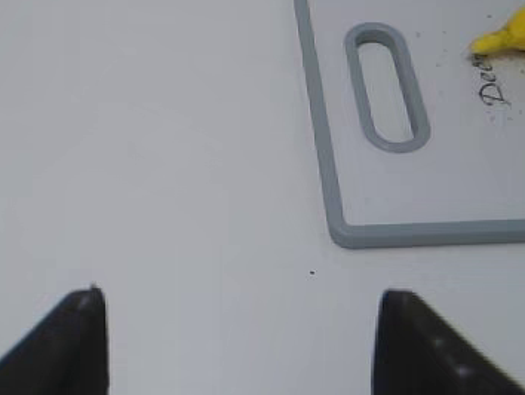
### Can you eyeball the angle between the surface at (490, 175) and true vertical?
90 deg

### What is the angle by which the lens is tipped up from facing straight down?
35 deg

